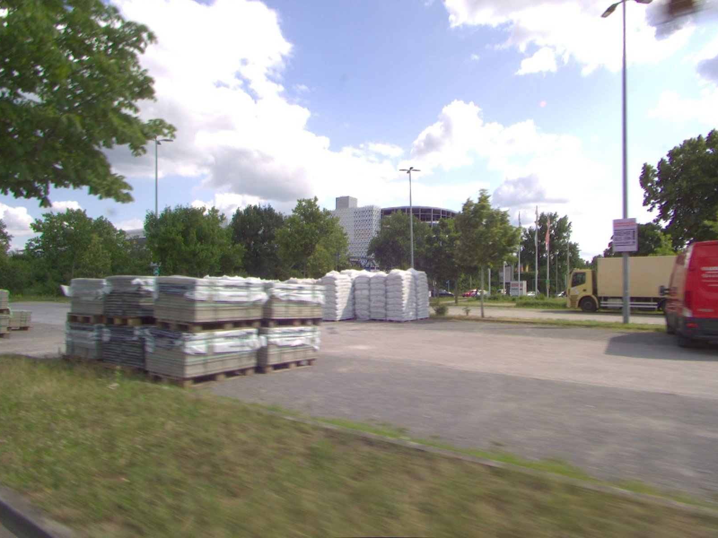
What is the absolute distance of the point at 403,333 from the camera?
1471 cm

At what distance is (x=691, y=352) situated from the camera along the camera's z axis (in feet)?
34.6

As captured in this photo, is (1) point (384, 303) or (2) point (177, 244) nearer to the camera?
(1) point (384, 303)

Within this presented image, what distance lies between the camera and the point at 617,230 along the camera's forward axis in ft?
54.2

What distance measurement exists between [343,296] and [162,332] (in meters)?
13.4

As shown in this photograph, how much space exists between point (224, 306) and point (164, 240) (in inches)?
1094

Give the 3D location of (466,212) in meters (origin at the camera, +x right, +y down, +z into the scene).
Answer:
(4.85, -2.41, 19.50)

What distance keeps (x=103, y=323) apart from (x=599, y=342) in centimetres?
1218

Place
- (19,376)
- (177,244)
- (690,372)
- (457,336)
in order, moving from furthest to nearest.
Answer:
(177,244) > (457,336) > (690,372) > (19,376)

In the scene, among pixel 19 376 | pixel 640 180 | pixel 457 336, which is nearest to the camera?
pixel 19 376

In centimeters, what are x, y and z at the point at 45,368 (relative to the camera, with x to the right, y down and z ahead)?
(-424, 131, 621)

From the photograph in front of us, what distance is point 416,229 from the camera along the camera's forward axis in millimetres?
70279

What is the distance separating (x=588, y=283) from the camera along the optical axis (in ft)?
96.1

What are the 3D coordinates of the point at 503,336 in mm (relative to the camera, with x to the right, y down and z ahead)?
(4601, 2067, 13729)

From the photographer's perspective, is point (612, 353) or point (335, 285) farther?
point (335, 285)

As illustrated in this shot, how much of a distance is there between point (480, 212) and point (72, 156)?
51.6ft

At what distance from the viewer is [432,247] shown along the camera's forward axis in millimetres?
38157

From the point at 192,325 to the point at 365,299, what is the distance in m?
13.9

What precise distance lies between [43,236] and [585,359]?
6078 cm

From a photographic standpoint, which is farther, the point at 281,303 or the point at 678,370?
the point at 678,370

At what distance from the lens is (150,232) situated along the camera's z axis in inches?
1264

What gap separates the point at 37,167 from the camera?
6450 millimetres

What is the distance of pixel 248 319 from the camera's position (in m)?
6.68
